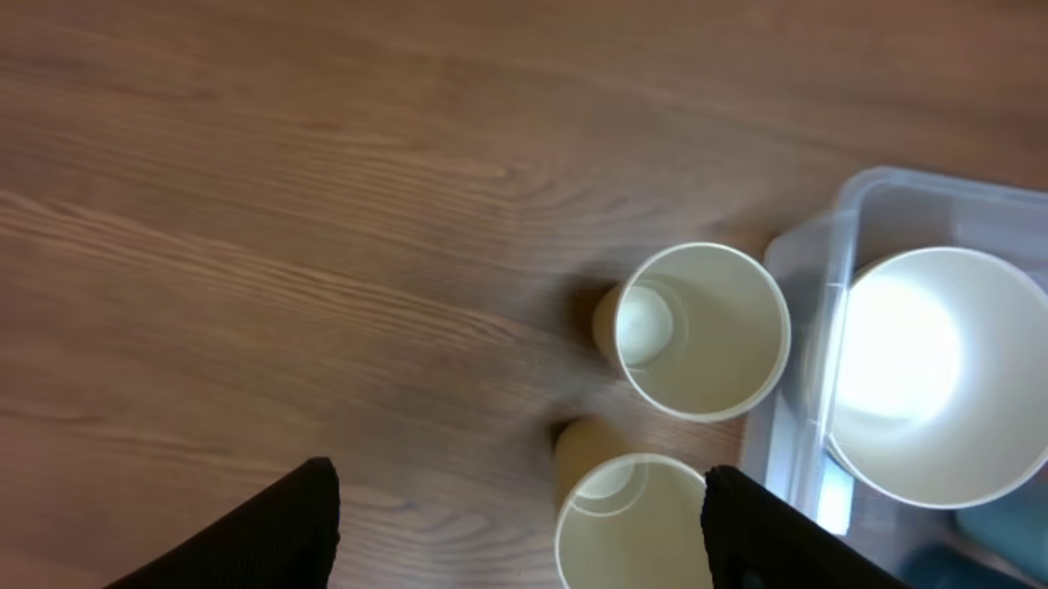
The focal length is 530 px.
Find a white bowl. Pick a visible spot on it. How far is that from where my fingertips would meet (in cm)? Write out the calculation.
Where the fingertips would meet: at (521, 484), depth: about 9.5 cm
White bowl: at (940, 408), depth: about 40.0 cm
Ahead = object depth - fingertip depth = 40.0 - 9.5 = 30.5 cm
Right of the fingertips: about 31.6 cm
Down from the fingertips: about 5.1 cm
Total distance = sqrt(ahead^2 + right^2 + down^2) = sqrt(30.5^2 + 31.6^2 + 5.1^2) = 44.2 cm
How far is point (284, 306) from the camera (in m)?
0.437
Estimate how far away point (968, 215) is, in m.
0.327
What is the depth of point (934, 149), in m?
0.447
